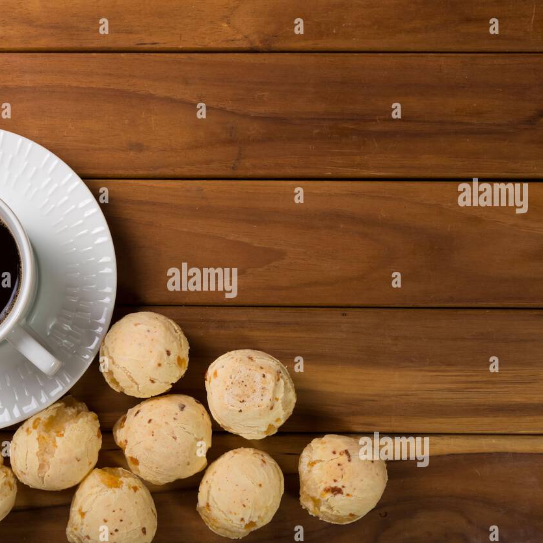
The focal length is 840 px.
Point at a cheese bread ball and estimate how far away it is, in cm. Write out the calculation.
Pixel: (165, 438)
Endpoints: (120, 447), (210, 427)
Size in pixels = √((210 - 120)² + (447 - 427)²) = 92 px
Actual size ≈ 4.6 cm
Distance = focal length · actual size / size in pixels = 840 · 4.6 / 92 = 42.0 cm
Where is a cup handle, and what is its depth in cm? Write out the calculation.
Pixel: (33, 350)
Endpoints: (11, 330), (57, 370)
Size in pixels = √((57 - 11)² + (370 - 330)²) = 61 px
Actual size ≈ 2.7 cm
Distance = focal length · actual size / size in pixels = 840 · 2.7 / 61 = 37.2 cm
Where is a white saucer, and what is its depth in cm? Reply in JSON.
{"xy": [50, 313], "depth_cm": 41.7}
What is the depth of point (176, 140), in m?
0.454
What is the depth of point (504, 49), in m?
0.459
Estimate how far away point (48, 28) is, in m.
0.455
